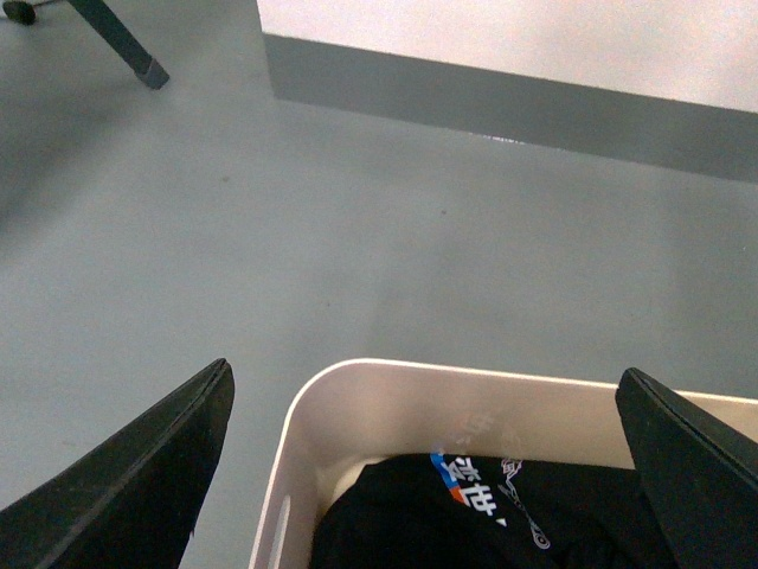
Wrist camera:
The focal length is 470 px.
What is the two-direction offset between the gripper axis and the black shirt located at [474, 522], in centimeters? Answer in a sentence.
To line the gripper up with the black shirt located at [474, 522] in its own frame, it should move 8.0 cm to the right and 33.9 cm down.
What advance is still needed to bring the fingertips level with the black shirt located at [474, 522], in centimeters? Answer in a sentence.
The approach-axis offset between the TCP and the black shirt located at [474, 522] is 19.3 cm.
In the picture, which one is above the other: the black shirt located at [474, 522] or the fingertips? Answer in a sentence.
In the picture, the fingertips are above the black shirt located at [474, 522].
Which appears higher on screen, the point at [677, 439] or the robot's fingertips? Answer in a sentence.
The robot's fingertips are higher in the image.
